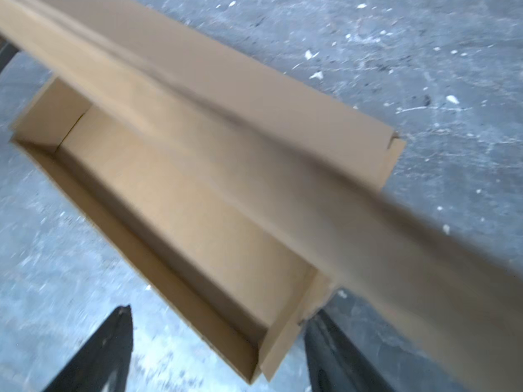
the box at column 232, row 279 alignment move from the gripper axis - right: 0.7 centimetres and down: 8.8 centimetres
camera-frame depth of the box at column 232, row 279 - 21.9 centimetres
